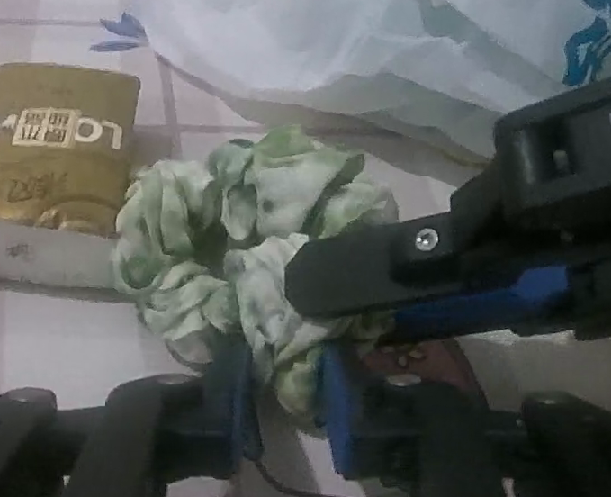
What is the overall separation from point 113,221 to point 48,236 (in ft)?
0.060

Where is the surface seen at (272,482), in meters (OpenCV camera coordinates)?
(-0.008, 0.059, 0.161)

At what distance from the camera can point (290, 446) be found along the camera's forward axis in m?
0.169

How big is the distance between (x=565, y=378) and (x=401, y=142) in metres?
0.115

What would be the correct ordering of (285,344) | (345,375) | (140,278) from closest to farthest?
(345,375) < (285,344) < (140,278)

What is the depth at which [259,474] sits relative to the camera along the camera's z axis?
0.531ft

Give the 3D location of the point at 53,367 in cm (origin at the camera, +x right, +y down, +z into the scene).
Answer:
(-6.6, 3.3, 16.7)

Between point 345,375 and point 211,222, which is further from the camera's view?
point 211,222

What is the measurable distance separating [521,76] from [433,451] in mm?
166

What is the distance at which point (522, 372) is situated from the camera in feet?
0.668

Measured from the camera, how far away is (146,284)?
0.166m

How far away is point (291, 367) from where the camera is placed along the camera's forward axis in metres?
0.146

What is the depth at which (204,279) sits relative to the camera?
0.160m

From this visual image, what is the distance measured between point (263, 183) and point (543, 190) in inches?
3.27

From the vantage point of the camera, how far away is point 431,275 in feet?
0.425

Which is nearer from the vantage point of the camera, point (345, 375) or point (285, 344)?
point (345, 375)

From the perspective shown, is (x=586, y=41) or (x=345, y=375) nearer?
(x=345, y=375)

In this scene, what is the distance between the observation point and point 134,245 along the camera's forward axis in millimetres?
163

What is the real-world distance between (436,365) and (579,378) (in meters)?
0.053

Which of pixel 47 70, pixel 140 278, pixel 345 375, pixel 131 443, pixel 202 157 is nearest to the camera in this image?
pixel 131 443

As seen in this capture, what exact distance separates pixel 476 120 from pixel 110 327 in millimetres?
144

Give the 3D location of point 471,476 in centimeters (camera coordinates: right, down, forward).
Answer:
(2.0, 2.8, 7.7)

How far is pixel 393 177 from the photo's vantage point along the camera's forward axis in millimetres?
254
